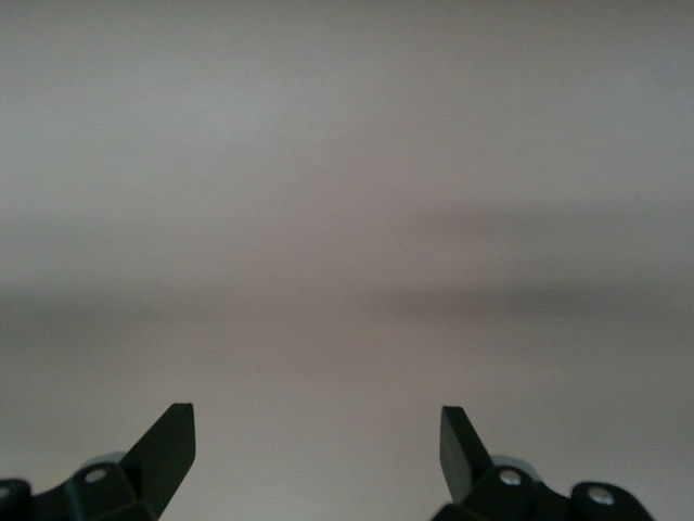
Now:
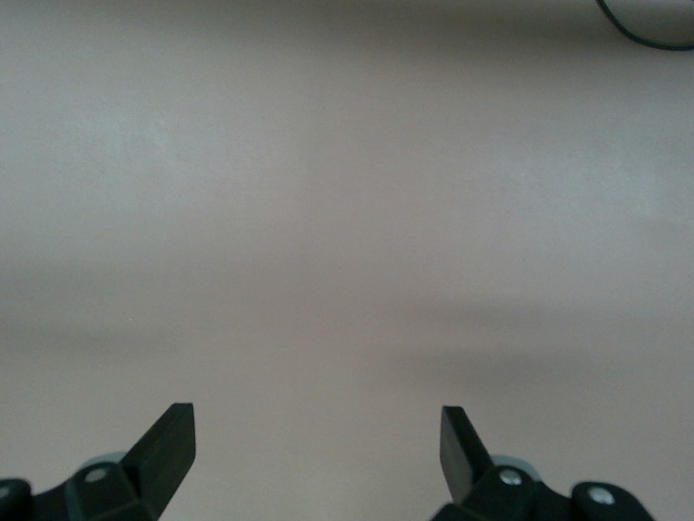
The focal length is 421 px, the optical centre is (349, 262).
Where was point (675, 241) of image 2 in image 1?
out of view
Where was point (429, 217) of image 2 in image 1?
[667, 198]
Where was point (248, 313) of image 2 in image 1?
[431, 331]
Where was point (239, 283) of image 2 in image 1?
[418, 299]
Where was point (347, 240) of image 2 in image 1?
[553, 237]
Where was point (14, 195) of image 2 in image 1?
[157, 220]
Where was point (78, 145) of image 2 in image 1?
[219, 154]
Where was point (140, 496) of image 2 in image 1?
on the gripper
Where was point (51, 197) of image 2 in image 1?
[196, 217]
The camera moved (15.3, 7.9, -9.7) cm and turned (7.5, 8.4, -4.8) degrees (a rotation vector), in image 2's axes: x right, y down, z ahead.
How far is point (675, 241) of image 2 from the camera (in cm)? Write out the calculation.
Same point in image 1: out of view, so can't triangulate
Depth ≈ 58.4 cm
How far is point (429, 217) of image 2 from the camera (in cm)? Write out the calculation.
Same point in image 1: (667, 198)
Lens distortion: small
Corrected for the turn = (667, 198) rotated by (-7.5, -8.4, 4.8) degrees = (579, 279)
Disparity in x = 579 - 429 = 150 px
Pixels from centre = 579 - 349 = 230 px
Depth = (focal length · move right - pixels from centre · move ahead) / disparity = (421 · 15.3 - 230 · (-9.7)) / 150 = (6441.3 - (-2231)) / 150 = 8672.3 / 150 = 57.8 cm
